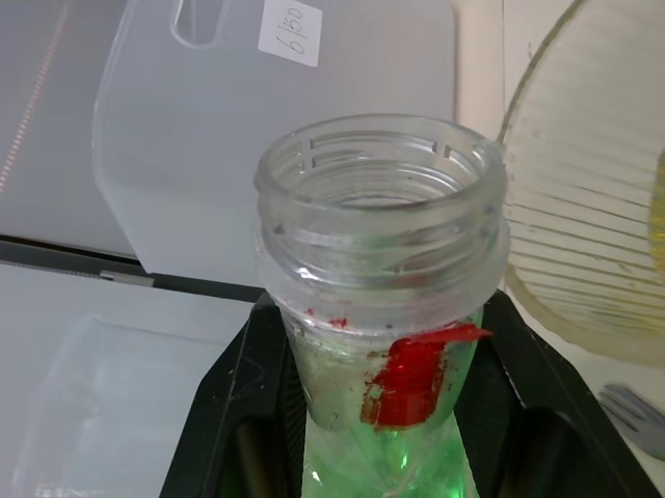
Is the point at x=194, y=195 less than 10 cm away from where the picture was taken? No.
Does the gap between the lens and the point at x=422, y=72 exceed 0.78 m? No.
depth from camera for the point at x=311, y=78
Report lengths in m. About 0.273 m.
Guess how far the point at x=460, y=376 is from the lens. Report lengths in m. About 0.066 m.
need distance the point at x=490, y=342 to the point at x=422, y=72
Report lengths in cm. About 29.6 cm.
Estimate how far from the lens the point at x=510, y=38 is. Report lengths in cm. About 28.1 cm.
